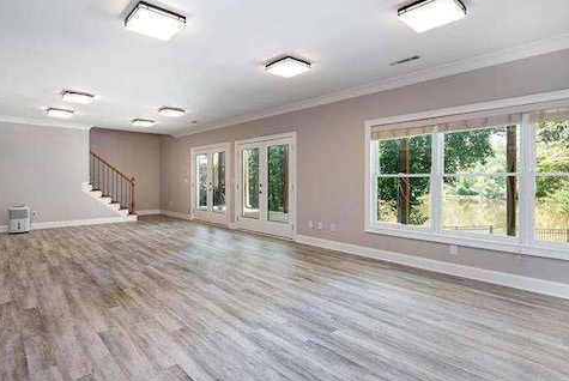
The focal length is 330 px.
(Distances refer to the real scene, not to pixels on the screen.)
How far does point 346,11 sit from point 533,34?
6.89 feet

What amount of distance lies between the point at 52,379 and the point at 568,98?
17.4ft

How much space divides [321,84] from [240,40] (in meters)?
2.06

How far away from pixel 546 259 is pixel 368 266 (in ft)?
6.60

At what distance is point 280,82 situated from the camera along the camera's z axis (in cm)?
520

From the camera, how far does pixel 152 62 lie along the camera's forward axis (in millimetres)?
4201

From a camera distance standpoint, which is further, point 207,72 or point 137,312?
point 207,72

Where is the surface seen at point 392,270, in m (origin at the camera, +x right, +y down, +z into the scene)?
(1.50, 1.12, 4.72)

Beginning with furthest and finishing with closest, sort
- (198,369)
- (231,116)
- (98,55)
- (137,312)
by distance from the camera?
(231,116)
(98,55)
(137,312)
(198,369)

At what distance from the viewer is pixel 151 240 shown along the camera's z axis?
6.59m

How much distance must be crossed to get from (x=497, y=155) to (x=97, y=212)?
9.05m

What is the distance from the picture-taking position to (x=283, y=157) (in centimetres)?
714

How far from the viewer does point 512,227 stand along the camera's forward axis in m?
4.19

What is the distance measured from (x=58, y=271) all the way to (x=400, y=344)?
437 centimetres

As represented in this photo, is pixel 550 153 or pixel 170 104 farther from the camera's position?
pixel 170 104

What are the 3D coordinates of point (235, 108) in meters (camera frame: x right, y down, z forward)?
(-1.07, -1.74, 7.03)

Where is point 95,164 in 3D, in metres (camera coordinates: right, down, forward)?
(-5.85, -0.79, 9.83)

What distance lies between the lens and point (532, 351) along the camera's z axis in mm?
2554

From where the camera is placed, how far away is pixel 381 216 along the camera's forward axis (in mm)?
5449

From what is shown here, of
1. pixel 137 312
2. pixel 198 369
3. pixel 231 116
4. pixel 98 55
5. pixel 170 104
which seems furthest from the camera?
pixel 231 116

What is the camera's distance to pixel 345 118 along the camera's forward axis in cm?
584

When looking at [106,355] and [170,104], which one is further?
[170,104]

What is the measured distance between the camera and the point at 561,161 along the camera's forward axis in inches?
154
